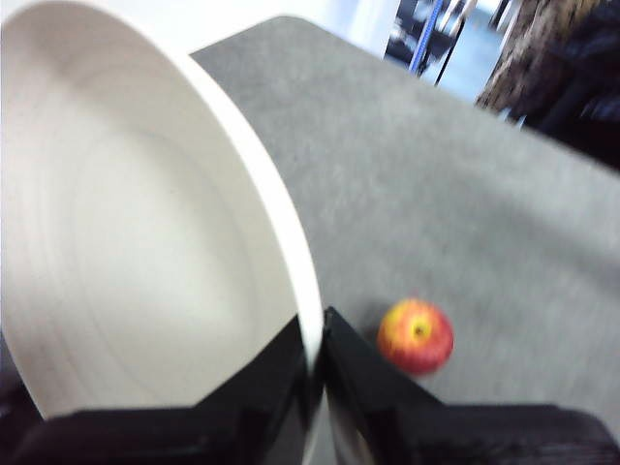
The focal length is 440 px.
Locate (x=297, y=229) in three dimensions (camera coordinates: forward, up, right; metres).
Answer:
(0.110, 0.001, -0.005)

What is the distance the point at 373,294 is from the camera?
0.516m

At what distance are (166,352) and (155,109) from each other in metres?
0.099

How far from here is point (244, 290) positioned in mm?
162

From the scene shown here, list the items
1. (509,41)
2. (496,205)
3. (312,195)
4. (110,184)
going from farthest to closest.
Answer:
(509,41) > (496,205) > (312,195) > (110,184)

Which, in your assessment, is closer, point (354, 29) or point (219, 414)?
point (219, 414)

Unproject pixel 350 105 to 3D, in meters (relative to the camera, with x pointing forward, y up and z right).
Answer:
(0.746, 0.217, 0.056)

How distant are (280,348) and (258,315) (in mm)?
59

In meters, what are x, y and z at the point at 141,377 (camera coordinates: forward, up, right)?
(0.195, -0.064, -0.077)

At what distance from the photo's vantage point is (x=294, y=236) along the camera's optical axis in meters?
0.109

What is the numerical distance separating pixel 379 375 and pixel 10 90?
18.0cm

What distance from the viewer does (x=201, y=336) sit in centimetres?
17.6

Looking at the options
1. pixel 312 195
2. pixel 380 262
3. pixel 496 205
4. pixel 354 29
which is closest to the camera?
pixel 380 262

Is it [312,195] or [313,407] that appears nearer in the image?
[313,407]

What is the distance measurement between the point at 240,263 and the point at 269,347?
62mm

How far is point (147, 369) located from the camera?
7.60 inches

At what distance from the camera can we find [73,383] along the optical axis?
8.15 inches

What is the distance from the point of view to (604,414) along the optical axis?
468 mm

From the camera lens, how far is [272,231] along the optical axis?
10.9 centimetres

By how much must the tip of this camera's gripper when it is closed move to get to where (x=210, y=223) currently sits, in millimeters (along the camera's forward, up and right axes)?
(41, 33, -41)

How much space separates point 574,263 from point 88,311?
0.605 metres

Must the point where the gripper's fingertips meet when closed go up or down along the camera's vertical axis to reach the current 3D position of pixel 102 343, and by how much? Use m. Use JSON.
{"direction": "down", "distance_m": 0.021}

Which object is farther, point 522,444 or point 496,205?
point 496,205

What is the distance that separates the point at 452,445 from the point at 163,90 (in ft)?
0.444

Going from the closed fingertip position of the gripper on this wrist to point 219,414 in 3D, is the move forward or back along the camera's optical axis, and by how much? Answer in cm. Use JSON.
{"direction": "back", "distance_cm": 6.6}

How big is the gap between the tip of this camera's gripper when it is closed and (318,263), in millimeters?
405

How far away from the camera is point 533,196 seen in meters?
0.679
